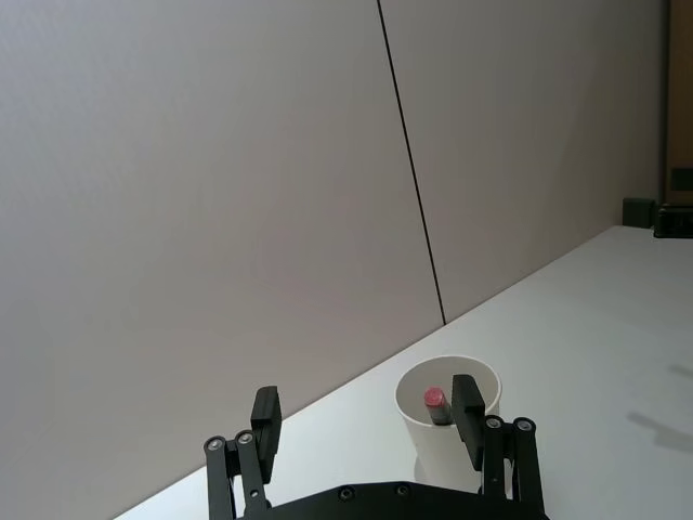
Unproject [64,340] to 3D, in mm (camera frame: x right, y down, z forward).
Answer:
(-275, 84, 409)

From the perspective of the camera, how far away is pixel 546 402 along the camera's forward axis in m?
0.450

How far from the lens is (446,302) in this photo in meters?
0.632

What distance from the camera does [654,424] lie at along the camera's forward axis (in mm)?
400

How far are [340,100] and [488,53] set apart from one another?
0.235 meters

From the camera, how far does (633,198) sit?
79.2 centimetres

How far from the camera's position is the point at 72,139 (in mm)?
381

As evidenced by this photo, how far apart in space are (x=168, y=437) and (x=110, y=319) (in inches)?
6.06

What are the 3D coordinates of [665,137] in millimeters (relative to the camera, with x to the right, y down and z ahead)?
(596, -219, 794)

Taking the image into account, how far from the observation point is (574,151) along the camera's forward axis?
2.270ft

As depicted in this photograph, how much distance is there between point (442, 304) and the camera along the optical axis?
0.628 metres

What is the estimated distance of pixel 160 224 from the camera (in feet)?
1.411

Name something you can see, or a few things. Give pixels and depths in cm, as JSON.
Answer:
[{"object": "white paper cup", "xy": [427, 450], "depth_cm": 33.2}, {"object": "red-capped marker", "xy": [435, 398], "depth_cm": 29.4}]

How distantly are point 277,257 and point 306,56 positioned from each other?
0.224 meters

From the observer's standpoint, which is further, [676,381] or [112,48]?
[676,381]

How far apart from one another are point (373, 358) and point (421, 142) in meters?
0.297

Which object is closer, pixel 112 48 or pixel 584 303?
pixel 112 48

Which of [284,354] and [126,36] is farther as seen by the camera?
[284,354]
